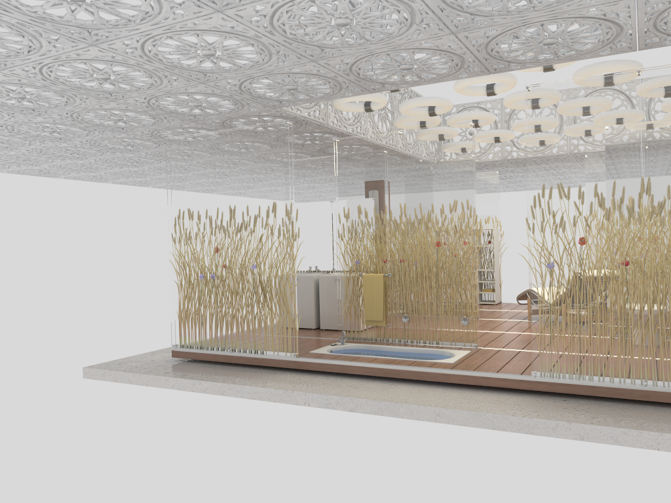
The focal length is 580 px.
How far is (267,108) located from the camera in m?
6.55

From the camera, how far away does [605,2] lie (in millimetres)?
3855

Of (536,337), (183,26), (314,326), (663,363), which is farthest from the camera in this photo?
(314,326)

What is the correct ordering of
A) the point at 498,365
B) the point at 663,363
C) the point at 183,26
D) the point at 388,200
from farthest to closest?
1. the point at 388,200
2. the point at 498,365
3. the point at 663,363
4. the point at 183,26

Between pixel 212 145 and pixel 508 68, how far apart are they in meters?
3.43

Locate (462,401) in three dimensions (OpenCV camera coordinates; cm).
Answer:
(112, 131, 510)

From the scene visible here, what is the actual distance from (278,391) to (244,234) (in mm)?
1923

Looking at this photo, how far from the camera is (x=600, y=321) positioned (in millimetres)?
4928

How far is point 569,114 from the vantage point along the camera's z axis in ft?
16.4

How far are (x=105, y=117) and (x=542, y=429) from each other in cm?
570

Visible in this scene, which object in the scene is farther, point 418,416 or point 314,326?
point 314,326

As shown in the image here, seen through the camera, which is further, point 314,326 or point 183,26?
point 314,326

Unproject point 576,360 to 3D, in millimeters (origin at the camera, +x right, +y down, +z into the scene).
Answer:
(2087, 943, 5023)

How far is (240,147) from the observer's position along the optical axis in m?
6.66

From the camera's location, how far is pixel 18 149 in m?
8.70

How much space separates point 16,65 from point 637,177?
17.1ft

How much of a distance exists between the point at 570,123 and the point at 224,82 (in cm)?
314

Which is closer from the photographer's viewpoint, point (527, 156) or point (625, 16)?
point (625, 16)

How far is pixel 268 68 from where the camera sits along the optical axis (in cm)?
508

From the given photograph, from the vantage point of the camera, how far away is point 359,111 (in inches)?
304

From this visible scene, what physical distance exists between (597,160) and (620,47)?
0.92 m

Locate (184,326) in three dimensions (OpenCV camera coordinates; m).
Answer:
(-1.85, 0.92, 7.12)

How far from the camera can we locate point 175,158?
713 cm
